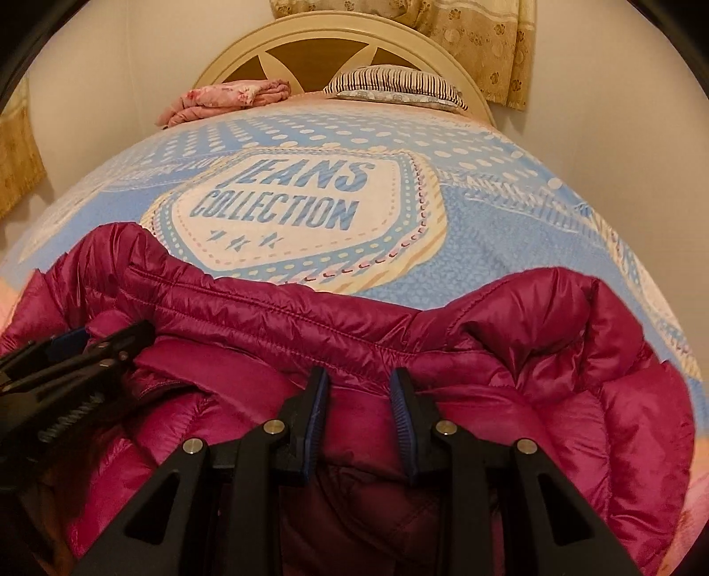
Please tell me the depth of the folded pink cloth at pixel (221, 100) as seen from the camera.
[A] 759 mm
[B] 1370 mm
[A]
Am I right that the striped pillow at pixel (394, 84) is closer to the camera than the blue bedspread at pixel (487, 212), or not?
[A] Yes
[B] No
[B]
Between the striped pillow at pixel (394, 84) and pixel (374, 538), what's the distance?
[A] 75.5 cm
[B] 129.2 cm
[B]
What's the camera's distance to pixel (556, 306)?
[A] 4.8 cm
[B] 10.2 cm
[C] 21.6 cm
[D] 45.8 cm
[B]
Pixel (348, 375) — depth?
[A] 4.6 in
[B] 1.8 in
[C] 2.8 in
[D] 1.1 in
[A]
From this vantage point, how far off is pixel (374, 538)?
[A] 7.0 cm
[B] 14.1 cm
[A]
